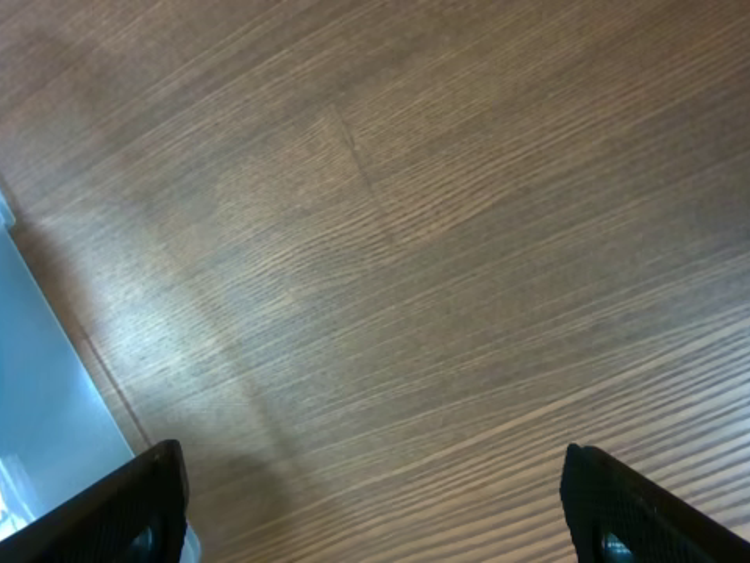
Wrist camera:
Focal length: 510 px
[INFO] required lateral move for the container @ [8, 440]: Left
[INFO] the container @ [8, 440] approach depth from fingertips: 5.3 inches
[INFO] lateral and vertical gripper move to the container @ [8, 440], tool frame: Left by 8.0 inches, down by 4.6 inches
